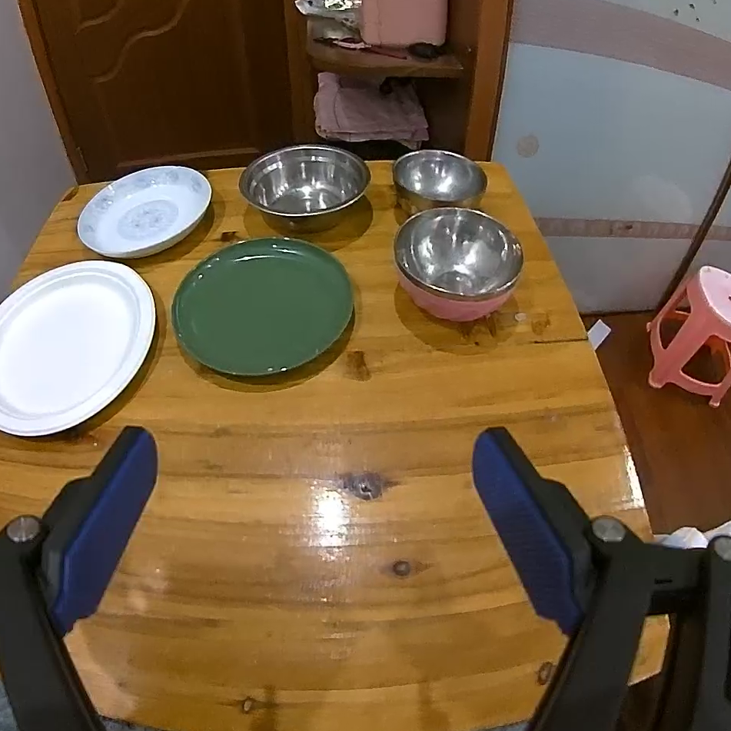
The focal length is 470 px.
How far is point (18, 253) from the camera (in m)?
1.261
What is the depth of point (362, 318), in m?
0.453
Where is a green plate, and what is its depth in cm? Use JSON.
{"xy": [264, 306], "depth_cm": 46.2}
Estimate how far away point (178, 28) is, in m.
1.239
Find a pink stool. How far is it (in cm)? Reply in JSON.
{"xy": [709, 333], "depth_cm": 89.6}
